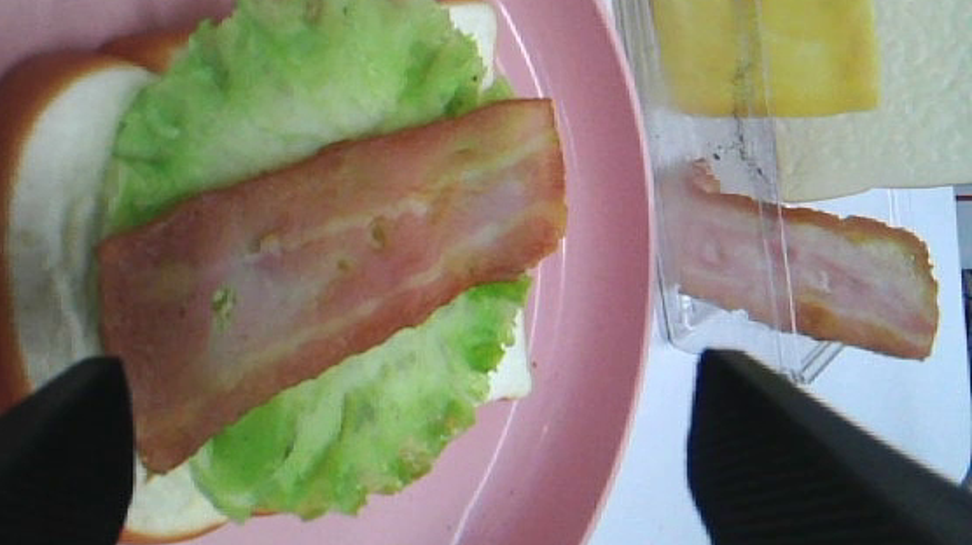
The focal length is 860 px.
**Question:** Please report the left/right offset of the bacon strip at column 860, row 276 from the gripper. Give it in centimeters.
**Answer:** right 14

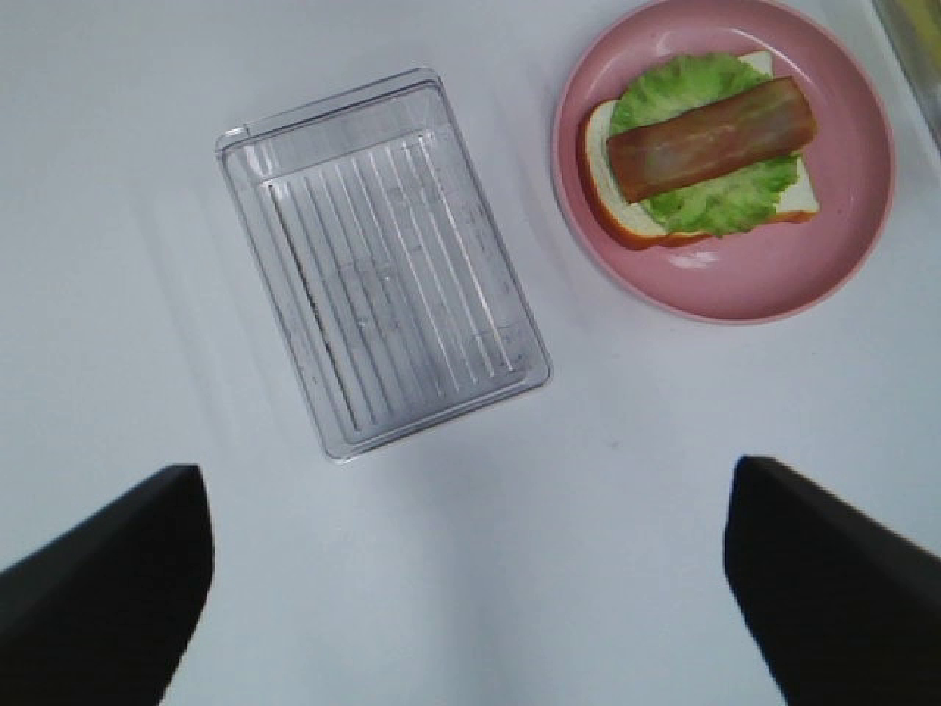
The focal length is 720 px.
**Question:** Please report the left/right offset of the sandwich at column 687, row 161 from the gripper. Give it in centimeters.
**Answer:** right 13

